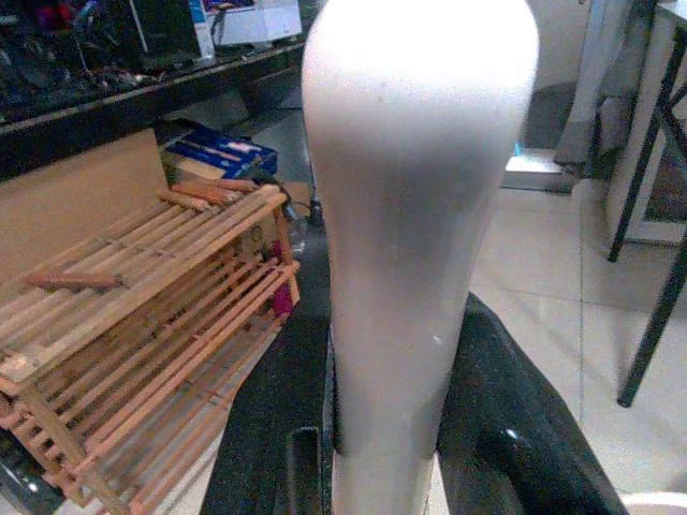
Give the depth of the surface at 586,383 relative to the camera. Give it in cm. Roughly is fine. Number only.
91
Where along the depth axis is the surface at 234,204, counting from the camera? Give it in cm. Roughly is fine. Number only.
89
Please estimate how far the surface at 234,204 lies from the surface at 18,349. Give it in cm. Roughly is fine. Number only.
43
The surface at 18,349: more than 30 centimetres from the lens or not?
Yep.
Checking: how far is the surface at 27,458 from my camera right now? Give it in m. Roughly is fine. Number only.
0.78
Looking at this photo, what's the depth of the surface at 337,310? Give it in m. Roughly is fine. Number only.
0.06
